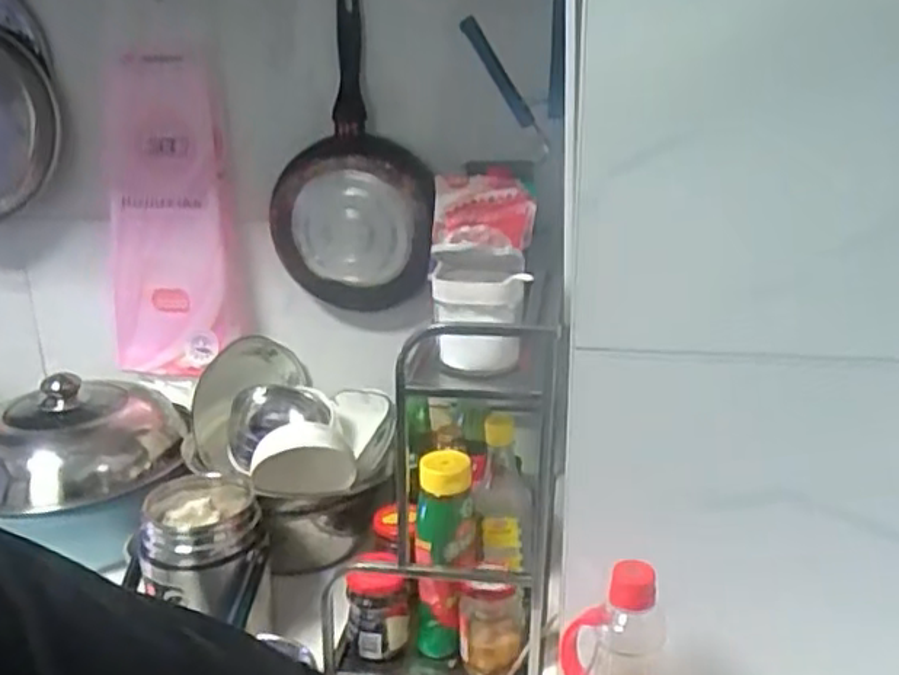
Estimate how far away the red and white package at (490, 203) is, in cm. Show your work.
Edge pixels: (434, 209), (536, 209)
Physical size ≈ 13.7 cm
Size in pixels = 536 - 434 = 102 px
Focal length ≈ 840 px
Distance = focal length · physical size / size in pixels = 840 · 13.7 / 102 = 112.8 cm
